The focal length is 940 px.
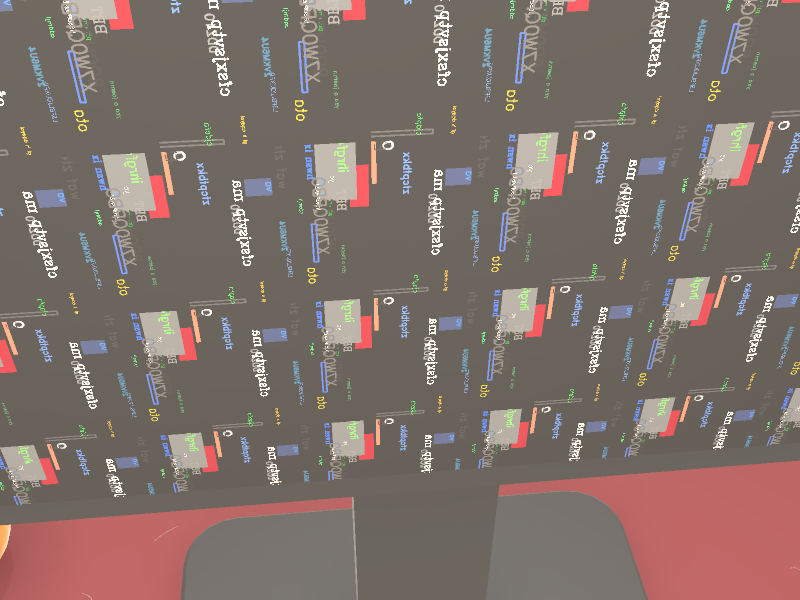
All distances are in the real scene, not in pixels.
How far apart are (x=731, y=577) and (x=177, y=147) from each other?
0.362 metres

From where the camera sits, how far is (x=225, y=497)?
326 mm

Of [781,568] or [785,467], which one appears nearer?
[781,568]

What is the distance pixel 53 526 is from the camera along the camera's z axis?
0.483m

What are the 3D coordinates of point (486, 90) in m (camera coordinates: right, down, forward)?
(0.021, -0.052, 0.232)

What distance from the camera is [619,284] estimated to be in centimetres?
27.9

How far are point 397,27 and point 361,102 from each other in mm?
21

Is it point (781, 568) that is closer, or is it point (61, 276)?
point (61, 276)

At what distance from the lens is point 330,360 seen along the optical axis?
0.943 ft

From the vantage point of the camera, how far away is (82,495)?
0.317 meters

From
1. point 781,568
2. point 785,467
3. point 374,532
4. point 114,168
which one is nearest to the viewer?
point 114,168

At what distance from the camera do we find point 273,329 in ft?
0.908

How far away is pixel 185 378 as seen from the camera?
0.938 ft

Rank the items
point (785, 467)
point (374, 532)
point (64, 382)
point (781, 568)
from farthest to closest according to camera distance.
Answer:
1. point (785, 467)
2. point (781, 568)
3. point (374, 532)
4. point (64, 382)

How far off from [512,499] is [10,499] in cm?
25.7

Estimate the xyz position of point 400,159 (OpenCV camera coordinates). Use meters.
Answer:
(0.000, -0.036, 0.243)

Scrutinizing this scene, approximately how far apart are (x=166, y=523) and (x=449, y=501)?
0.193 meters

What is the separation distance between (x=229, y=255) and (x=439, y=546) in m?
0.174

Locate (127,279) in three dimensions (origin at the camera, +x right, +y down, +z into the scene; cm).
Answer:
(-7.5, -0.6, 25.9)

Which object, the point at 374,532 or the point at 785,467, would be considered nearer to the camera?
the point at 374,532

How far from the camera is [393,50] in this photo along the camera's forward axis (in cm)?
22.3

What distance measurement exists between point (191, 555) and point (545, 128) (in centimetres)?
30.9

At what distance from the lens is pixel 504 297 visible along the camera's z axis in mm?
278
